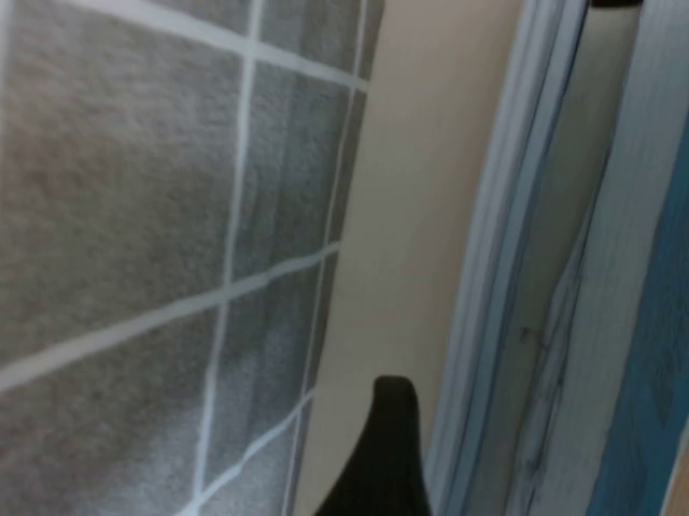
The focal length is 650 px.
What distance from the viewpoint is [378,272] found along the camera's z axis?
0.16 meters

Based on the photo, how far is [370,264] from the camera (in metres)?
0.16

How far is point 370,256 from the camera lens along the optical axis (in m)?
0.16

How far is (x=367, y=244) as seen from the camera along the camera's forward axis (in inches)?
6.26

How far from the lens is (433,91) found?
0.15 m

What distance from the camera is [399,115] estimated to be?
0.499ft

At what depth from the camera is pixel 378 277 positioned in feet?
0.53

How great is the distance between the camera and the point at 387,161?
0.507 ft

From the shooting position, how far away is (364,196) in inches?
6.18
